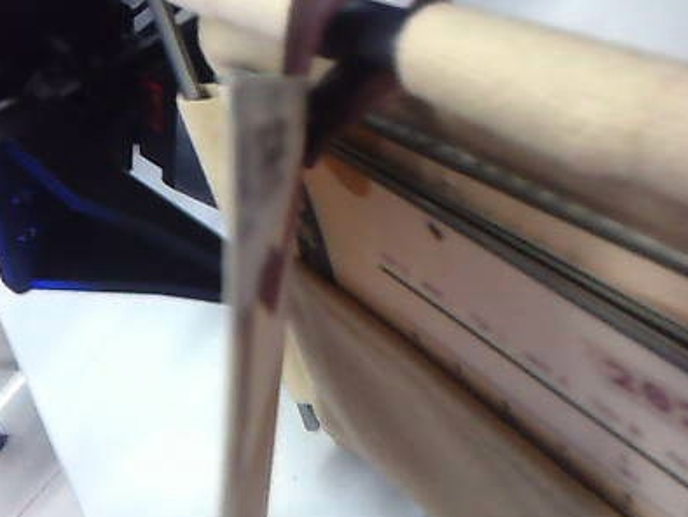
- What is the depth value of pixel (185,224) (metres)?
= 0.225
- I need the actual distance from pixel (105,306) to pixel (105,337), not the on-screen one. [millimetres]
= 20
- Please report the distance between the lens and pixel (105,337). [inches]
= 14.7
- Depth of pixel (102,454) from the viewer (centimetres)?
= 33.1
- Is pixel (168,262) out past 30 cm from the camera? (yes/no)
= no
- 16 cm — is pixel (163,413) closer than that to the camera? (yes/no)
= no
